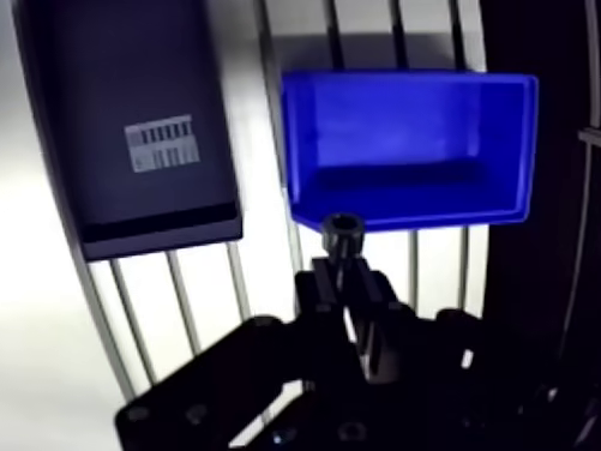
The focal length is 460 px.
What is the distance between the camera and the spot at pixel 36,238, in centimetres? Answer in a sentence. In camera coordinates, the spot at pixel 36,238 has a depth of 32.9 cm.
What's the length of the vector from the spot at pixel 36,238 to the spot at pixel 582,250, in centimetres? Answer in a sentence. The distance separating the spot at pixel 36,238 and the spot at pixel 582,250 is roughly 184.9 cm.
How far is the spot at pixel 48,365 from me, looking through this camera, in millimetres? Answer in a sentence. The spot at pixel 48,365 appears at a camera distance of 373 mm.
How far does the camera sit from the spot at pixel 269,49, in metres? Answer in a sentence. Along the camera's viewing axis, the spot at pixel 269,49 is 0.320 m out.
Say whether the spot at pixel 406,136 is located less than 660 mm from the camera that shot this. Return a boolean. True
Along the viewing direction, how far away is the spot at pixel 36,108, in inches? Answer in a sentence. In camera coordinates, the spot at pixel 36,108 has a depth of 11.5 in.
